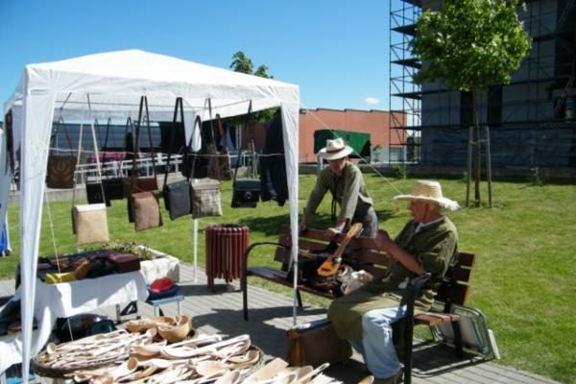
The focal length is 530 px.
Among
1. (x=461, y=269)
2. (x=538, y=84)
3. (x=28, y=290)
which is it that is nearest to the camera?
(x=28, y=290)

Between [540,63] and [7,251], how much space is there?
18.7 m

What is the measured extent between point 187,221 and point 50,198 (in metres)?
8.05

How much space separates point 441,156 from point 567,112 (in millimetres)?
5401

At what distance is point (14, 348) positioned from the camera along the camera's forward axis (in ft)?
12.8

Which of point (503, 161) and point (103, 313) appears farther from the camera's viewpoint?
point (503, 161)

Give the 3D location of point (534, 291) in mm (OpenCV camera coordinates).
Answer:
(2805, 1132, 6078)

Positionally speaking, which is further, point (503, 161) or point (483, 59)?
point (503, 161)

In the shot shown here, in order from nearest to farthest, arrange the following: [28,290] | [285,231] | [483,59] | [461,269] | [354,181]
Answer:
[28,290]
[461,269]
[354,181]
[285,231]
[483,59]

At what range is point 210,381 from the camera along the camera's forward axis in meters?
3.32

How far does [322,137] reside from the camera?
63.4ft

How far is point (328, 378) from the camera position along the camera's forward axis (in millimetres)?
3383

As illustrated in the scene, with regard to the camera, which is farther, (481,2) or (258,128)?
(258,128)

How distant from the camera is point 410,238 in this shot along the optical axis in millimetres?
4043

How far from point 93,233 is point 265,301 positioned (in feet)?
7.00

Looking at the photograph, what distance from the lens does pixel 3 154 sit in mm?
5004

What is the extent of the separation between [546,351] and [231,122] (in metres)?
13.0

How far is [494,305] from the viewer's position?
18.8 ft

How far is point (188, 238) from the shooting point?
10.8 meters

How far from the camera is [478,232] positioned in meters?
9.10

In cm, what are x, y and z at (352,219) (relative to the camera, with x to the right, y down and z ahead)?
(66, 28, 545)

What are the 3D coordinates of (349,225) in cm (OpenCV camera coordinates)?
(60, 32, 515)

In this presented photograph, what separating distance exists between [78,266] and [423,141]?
2079cm
